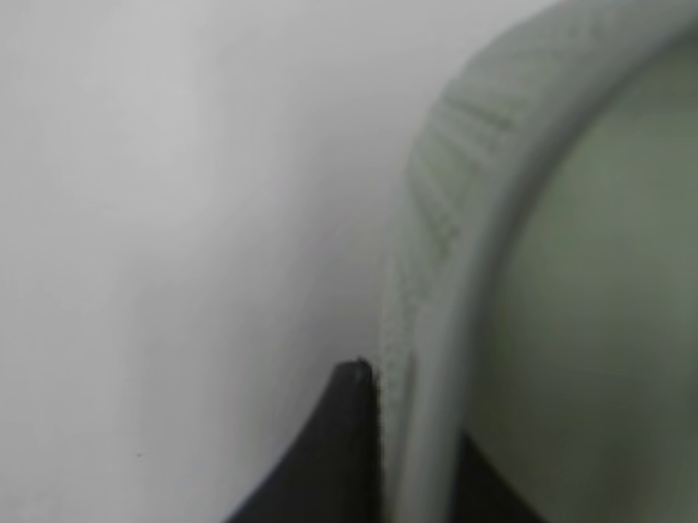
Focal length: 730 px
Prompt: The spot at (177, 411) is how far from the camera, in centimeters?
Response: 24.3 cm, roughly.

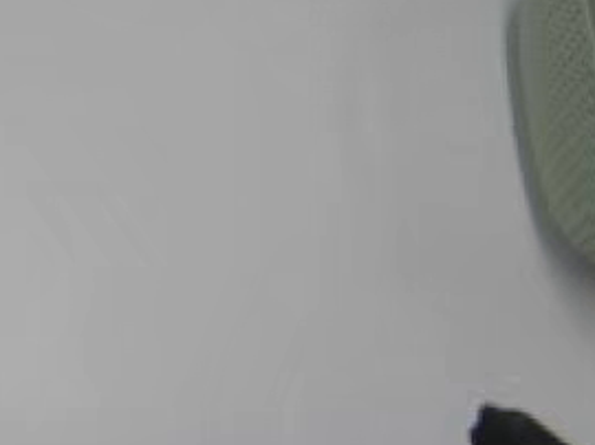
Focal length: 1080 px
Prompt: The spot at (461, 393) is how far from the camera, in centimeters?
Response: 39.7 cm, roughly.

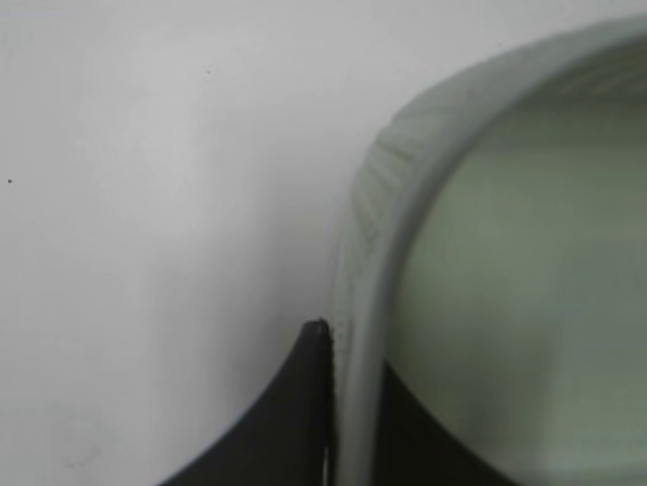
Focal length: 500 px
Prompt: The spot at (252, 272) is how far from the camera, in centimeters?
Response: 25.5 cm, roughly.

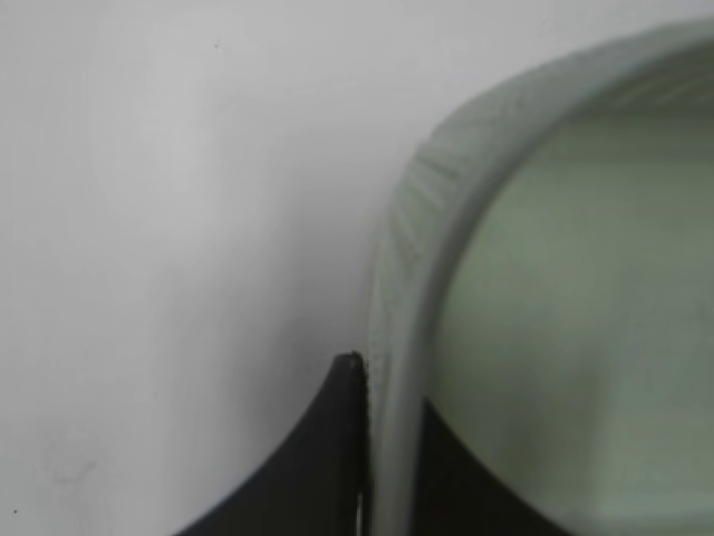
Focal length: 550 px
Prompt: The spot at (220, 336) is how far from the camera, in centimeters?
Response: 25.2 cm, roughly.

